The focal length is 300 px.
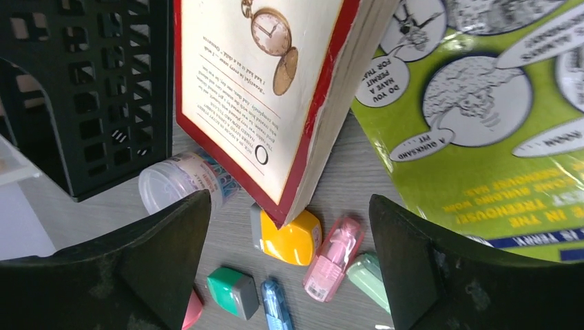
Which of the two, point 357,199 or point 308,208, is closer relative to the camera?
point 357,199

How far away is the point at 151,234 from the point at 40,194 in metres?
0.688

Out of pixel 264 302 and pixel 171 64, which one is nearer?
pixel 171 64

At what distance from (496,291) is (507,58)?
0.090 meters

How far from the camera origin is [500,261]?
0.217ft

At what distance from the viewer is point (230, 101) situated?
18.3 centimetres

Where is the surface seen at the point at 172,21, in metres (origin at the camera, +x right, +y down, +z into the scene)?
(-0.089, -0.106, 0.217)

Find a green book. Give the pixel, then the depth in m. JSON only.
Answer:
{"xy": [496, 124], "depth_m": 0.117}

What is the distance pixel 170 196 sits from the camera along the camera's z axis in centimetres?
21.3

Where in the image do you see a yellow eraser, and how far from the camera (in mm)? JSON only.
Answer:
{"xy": [293, 237], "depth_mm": 212}

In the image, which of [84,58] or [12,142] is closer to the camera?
[84,58]

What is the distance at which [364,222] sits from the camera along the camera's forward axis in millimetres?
200

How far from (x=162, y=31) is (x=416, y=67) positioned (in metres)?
0.182

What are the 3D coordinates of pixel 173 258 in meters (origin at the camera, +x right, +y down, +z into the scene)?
(-0.043, 0.033, 0.106)

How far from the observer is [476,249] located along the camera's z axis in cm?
7.9

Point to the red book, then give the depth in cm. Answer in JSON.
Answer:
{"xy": [275, 89], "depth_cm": 15.2}

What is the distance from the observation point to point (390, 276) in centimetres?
11.7

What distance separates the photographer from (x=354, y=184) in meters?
0.193

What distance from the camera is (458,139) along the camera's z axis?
0.417 feet
